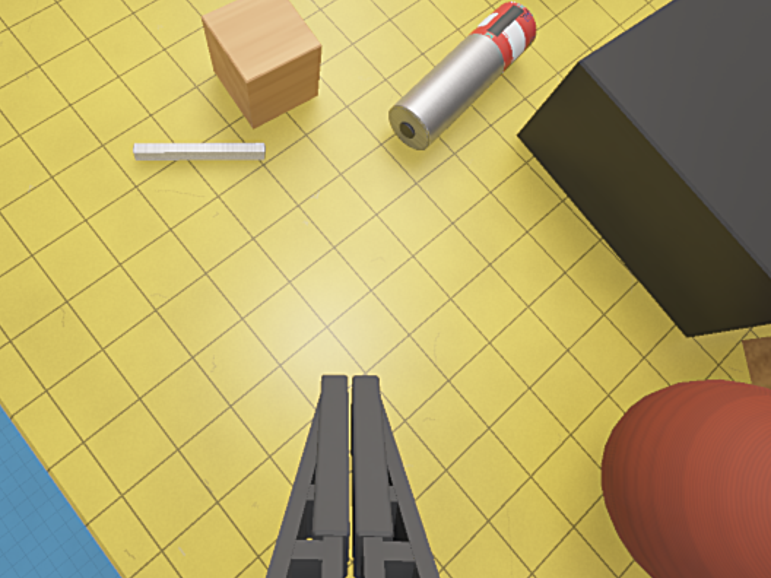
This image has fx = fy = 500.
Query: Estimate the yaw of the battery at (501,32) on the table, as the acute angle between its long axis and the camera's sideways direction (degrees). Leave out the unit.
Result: 48
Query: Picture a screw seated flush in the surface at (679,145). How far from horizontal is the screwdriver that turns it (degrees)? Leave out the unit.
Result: 90
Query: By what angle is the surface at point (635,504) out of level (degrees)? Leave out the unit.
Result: 81
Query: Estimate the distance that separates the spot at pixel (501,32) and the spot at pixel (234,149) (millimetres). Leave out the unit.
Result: 114
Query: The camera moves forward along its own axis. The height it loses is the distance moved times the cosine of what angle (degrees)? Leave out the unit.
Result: 17
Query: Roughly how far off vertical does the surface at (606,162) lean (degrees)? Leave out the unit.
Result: 0
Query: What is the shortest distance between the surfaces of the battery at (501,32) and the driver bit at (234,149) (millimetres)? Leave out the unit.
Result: 49
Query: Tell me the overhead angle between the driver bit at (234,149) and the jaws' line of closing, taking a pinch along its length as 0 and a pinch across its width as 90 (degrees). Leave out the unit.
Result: 5
